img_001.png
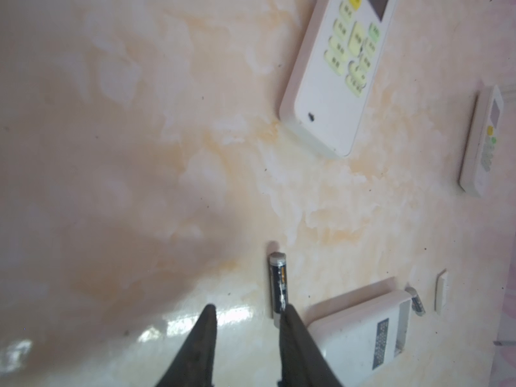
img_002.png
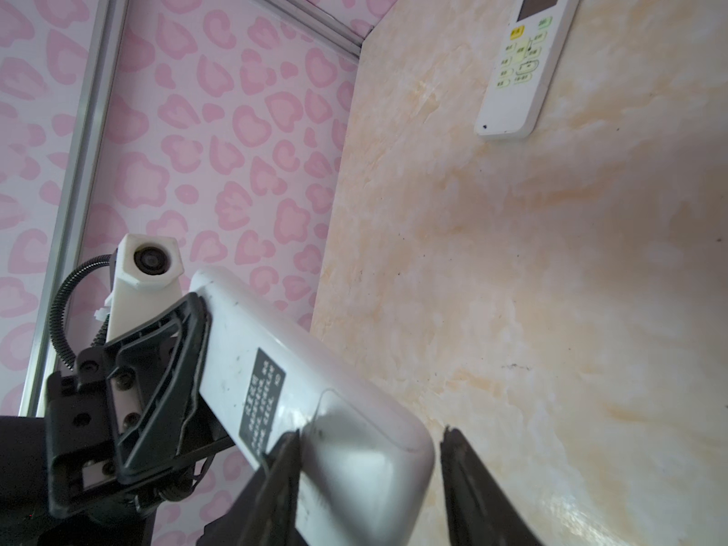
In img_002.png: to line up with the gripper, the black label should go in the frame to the right.
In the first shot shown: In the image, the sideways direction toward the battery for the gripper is right.
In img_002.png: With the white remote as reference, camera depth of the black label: closer.
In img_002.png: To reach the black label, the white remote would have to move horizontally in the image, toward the left.
